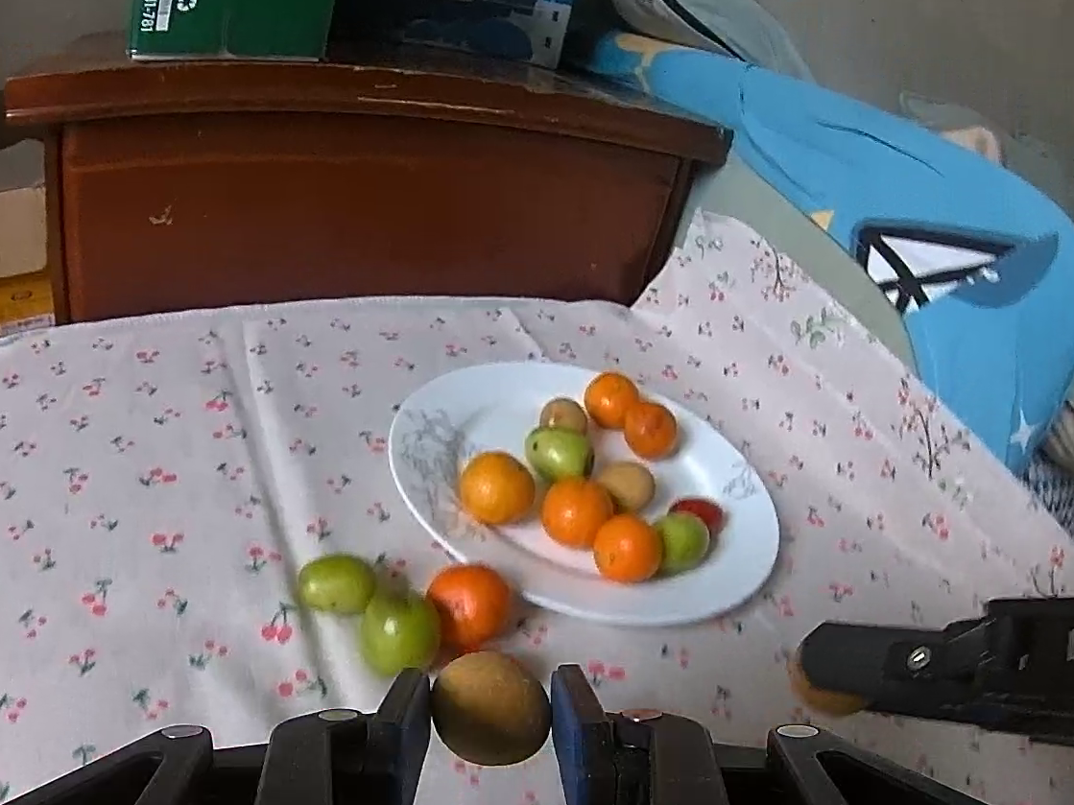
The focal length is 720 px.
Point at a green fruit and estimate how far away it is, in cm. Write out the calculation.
Position in the image: (338, 582)
Edges: (297, 583), (376, 583)
Span in pixels = 376 - 297 = 79 px
Actual span ≈ 3.1 cm
Depth = focal length × actual span / span in pixels = 720 × 3.1 / 79 = 28.3 cm
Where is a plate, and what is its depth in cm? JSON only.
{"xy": [476, 409], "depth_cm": 39.5}
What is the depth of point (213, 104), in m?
0.331
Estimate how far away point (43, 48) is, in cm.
53.5
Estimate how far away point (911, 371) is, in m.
0.376
